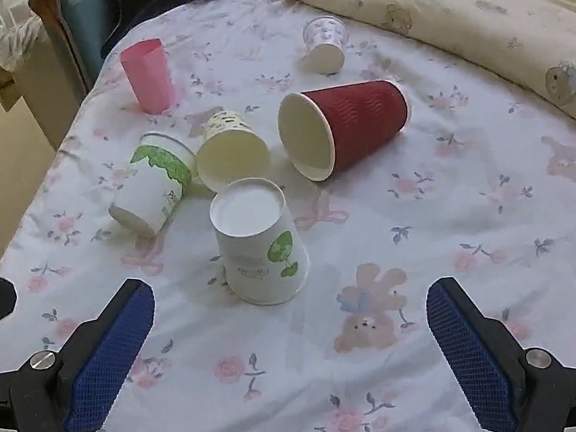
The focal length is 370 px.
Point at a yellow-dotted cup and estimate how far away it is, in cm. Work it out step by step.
Pixel: (232, 150)
Edge pixels: (195, 159), (261, 138)
Size in the image = sqrt((261 - 195)**2 + (159 - 138)**2) = 69 px
Real size ~ 6.5 cm
Distance from the camera = focal length * real size / size in the image = 370 * 6.5 / 69 = 34.9 cm
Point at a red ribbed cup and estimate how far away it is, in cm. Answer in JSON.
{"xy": [346, 122], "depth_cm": 33.2}
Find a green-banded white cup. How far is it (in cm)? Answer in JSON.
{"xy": [153, 190], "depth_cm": 31.5}
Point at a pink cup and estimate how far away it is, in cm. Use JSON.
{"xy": [148, 73], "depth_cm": 46.2}
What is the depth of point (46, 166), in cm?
129.1
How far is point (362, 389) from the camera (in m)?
0.211
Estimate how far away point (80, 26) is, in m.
0.563
